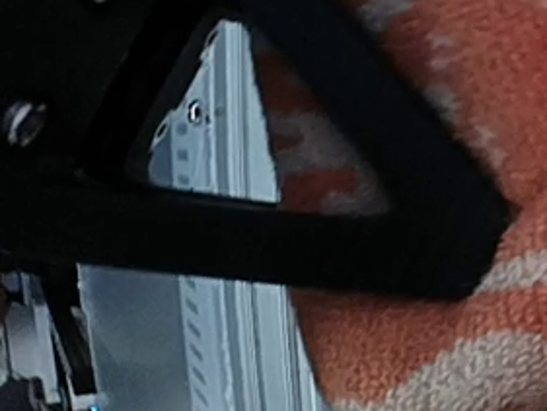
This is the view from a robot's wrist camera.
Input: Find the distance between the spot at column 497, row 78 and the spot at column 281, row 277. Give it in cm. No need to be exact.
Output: 4
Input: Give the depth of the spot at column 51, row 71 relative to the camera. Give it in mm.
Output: 79
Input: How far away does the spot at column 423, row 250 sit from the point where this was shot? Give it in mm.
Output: 84
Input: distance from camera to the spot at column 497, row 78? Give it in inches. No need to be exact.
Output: 3
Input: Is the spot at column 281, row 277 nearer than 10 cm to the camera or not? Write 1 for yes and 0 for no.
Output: 1
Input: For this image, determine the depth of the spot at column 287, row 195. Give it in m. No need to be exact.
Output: 0.09
